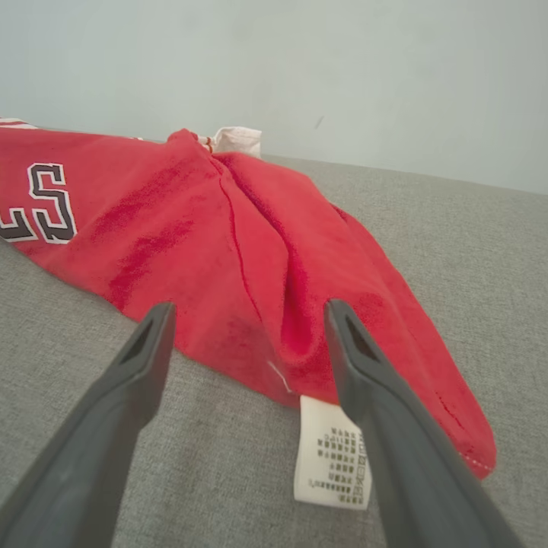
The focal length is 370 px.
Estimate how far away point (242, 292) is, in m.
0.157
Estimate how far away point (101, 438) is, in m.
0.069
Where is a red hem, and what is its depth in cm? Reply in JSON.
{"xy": [262, 336], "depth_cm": 15.4}
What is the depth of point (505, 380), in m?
0.175
